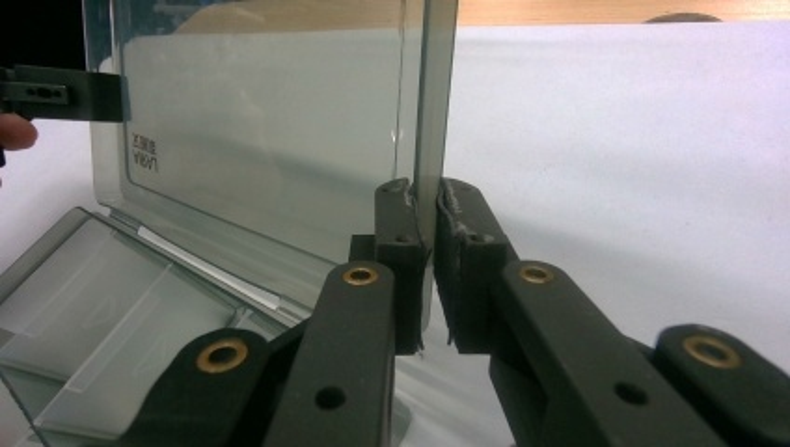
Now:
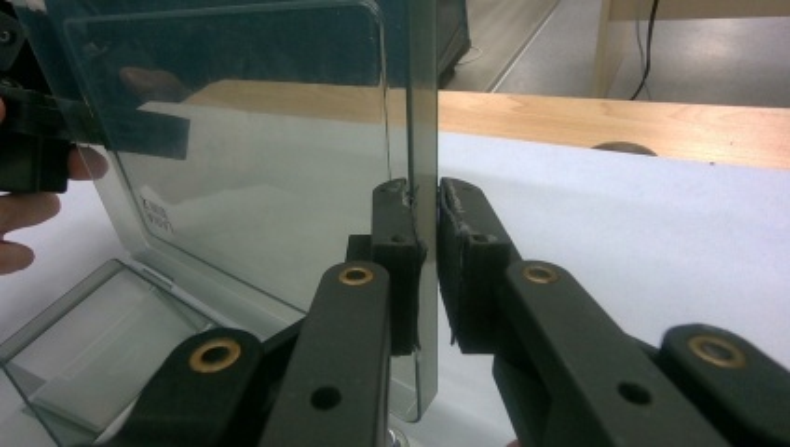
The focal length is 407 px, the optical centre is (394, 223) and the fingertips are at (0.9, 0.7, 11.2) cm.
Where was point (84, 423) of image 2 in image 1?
[50, 374]
